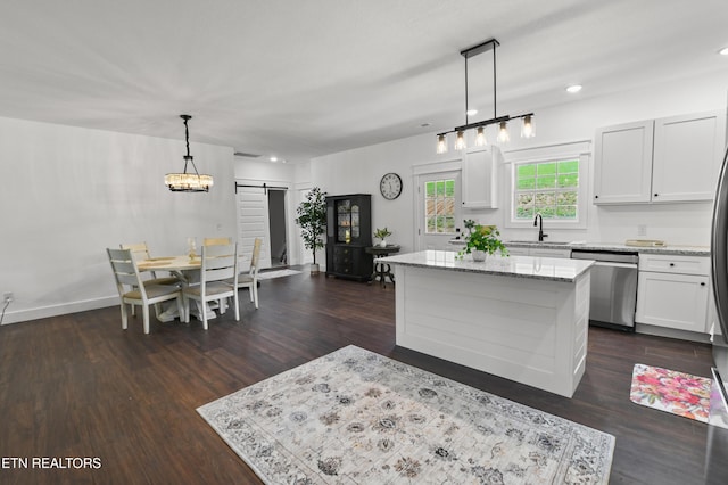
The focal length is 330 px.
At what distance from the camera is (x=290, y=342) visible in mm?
3398

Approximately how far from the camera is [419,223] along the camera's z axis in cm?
591

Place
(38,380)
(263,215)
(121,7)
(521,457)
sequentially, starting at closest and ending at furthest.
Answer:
(521,457) < (121,7) < (38,380) < (263,215)

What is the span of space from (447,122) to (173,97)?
3.64 meters

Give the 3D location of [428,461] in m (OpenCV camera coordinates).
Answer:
(0.34, 1.15, 1.72)

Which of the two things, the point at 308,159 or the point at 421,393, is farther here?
the point at 308,159

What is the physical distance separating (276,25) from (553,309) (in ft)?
9.16

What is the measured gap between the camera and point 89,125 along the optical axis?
462 centimetres

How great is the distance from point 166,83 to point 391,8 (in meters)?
2.38

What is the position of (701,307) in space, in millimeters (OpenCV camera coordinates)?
(3184, 618, 3088)

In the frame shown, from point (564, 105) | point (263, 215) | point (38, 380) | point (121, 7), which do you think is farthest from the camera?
point (263, 215)

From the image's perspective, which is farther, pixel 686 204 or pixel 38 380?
pixel 686 204

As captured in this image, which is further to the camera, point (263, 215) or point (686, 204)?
point (263, 215)

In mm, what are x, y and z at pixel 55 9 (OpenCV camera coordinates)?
(-1949, -1468, 2064)

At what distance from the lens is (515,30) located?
2.45m

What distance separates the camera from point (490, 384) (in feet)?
8.09

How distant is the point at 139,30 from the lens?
232cm

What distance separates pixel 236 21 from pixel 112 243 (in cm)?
435

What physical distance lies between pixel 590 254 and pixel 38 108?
6.60 meters

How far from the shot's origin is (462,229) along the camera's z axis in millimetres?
5332

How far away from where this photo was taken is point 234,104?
153 inches

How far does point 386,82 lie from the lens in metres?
3.38

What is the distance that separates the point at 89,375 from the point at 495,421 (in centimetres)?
323
